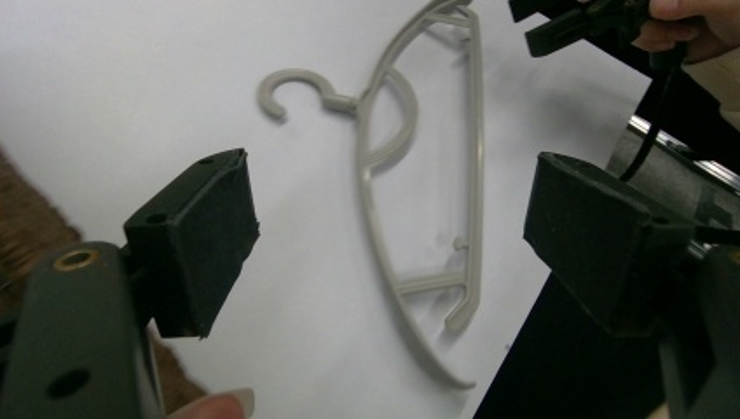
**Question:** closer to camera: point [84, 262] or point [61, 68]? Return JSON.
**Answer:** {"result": "point [84, 262]"}

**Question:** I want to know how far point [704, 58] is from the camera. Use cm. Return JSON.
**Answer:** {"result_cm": 33.0}

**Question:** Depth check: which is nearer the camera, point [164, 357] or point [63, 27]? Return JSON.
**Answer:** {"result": "point [164, 357]"}

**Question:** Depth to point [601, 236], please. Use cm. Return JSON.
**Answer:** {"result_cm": 8.0}

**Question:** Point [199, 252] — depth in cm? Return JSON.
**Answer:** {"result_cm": 8.0}

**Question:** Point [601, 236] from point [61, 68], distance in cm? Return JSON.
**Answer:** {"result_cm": 37.9}

